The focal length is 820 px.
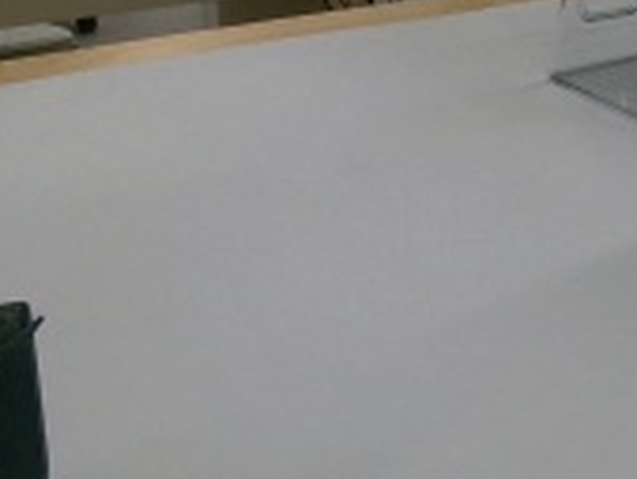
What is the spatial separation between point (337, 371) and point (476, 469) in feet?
0.167

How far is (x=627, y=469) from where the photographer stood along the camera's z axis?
8.14 inches

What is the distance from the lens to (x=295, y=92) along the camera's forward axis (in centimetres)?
42.1

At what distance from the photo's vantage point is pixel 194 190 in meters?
0.329

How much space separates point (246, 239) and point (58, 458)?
0.116 meters

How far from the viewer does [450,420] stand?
0.723 feet

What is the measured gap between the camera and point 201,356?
0.789ft

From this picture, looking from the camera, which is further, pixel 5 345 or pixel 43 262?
pixel 43 262

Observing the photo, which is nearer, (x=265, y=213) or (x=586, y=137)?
(x=265, y=213)

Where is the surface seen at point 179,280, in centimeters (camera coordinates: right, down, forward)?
(-4.7, 1.4, 27.5)

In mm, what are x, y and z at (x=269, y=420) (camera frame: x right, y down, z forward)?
(-13, 49, 218)

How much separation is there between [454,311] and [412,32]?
0.295 meters

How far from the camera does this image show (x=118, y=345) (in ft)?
0.800

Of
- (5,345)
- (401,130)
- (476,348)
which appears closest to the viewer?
(5,345)

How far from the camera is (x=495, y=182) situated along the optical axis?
1.128 feet

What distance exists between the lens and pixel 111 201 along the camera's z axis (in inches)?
12.55

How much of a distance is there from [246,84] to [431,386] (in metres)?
0.241

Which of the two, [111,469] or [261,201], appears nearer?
[111,469]

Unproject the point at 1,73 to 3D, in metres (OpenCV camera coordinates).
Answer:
(-0.185, -0.097, 0.486)

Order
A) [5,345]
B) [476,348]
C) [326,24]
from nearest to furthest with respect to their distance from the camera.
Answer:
[5,345] < [476,348] < [326,24]

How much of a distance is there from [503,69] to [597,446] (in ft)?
0.952

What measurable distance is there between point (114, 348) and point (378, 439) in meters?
0.084

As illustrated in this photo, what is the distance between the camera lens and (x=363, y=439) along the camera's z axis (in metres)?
0.214
